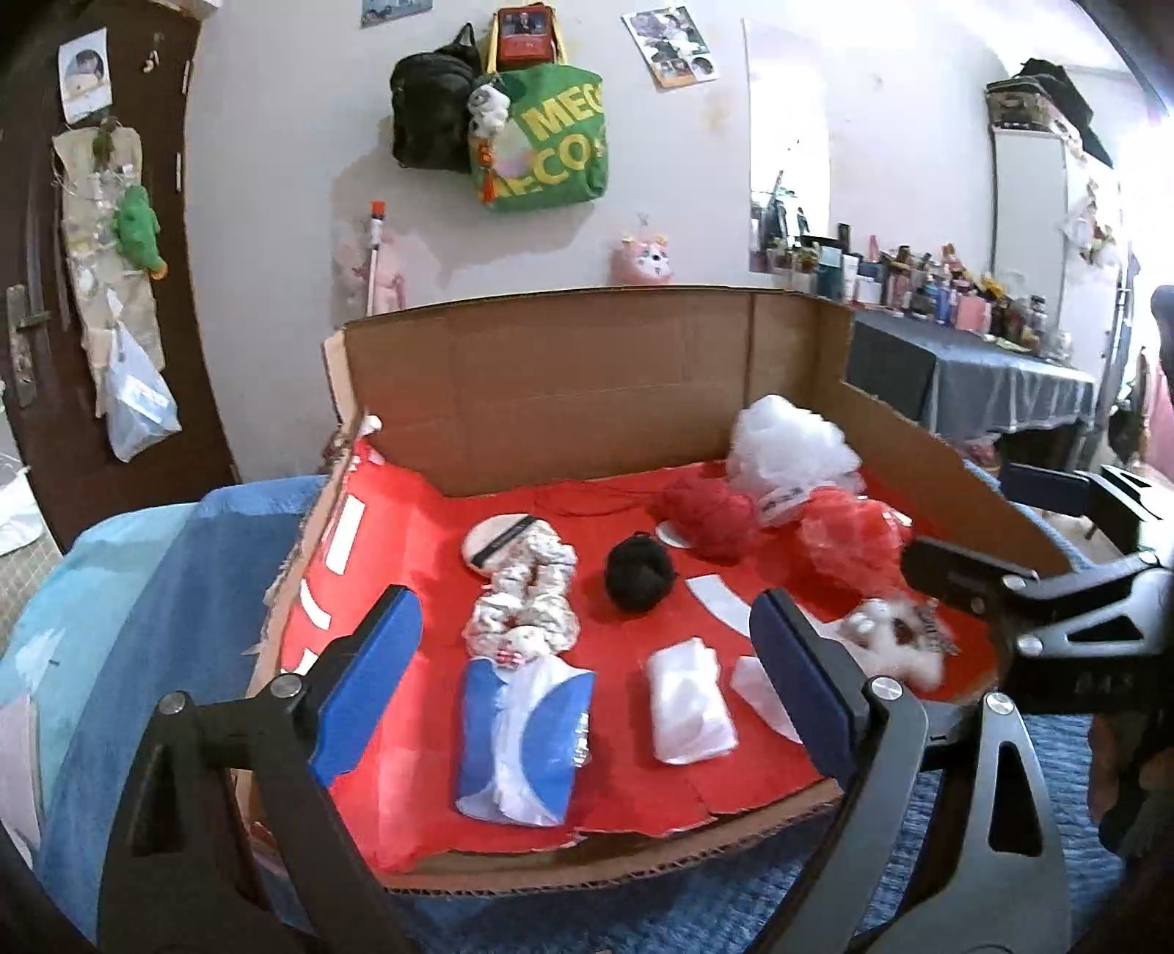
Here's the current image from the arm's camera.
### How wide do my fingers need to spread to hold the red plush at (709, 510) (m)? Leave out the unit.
0.042

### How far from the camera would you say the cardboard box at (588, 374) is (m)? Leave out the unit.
0.294

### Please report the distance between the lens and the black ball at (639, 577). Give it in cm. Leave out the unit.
20.3

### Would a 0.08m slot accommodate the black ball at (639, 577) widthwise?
Yes

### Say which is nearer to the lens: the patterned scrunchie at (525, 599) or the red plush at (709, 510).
patterned scrunchie

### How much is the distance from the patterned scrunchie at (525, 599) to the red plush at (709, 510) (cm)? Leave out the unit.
11.5

